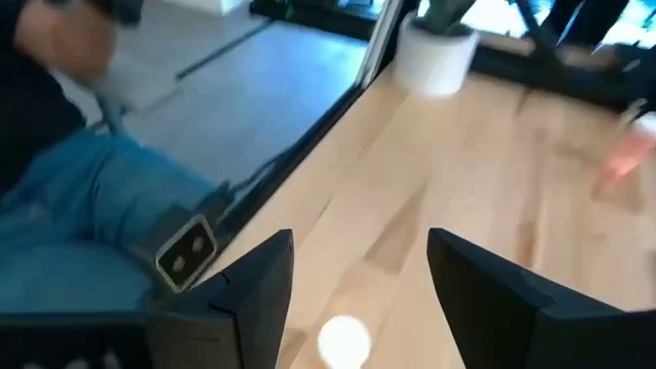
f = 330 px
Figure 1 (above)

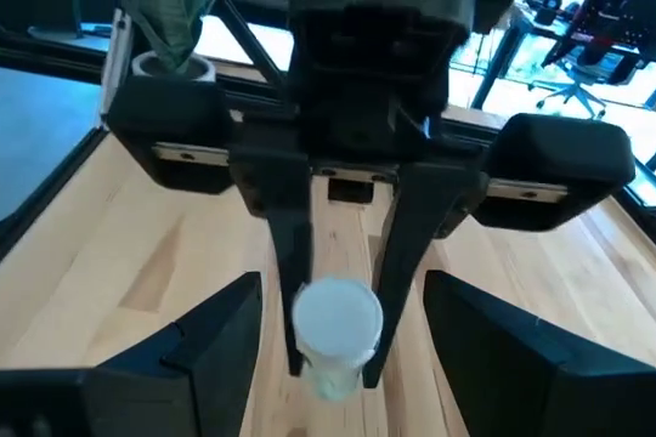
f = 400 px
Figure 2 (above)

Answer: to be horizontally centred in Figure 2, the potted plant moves right.
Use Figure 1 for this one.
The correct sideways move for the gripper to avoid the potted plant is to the left.
